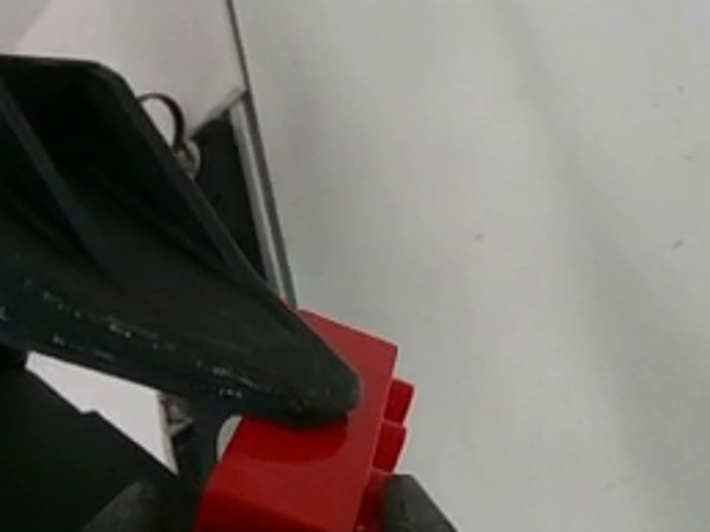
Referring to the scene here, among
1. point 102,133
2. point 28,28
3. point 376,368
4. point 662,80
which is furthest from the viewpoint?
point 28,28

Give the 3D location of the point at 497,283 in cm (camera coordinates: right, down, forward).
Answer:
(5.9, 0.8, 45.7)

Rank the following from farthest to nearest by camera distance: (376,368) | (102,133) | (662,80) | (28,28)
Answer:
(28,28) > (662,80) > (102,133) > (376,368)

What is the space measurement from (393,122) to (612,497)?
0.208 meters

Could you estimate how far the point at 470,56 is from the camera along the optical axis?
19.29 inches

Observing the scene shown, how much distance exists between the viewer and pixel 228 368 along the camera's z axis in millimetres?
145

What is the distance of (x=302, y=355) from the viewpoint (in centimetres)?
15.1

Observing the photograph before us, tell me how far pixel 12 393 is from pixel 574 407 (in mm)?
270

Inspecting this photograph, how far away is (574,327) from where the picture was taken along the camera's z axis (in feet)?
1.399

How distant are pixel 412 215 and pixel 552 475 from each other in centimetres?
14.0

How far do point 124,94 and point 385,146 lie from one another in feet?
1.111

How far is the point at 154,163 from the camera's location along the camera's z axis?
18.2 cm

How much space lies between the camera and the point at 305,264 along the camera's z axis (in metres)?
0.550

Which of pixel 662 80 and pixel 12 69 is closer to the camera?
pixel 12 69

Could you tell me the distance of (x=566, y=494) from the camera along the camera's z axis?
0.416m

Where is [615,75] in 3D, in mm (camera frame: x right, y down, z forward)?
(101, -73, 432)

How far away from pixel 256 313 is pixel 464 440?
312 millimetres

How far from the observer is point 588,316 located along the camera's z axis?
42.3 cm

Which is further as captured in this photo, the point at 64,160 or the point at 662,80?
the point at 662,80

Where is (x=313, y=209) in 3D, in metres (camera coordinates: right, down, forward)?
(-0.021, -0.027, 0.551)

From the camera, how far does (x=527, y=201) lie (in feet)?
1.489

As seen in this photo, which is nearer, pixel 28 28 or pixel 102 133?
pixel 102 133

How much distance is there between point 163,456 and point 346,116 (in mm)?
223
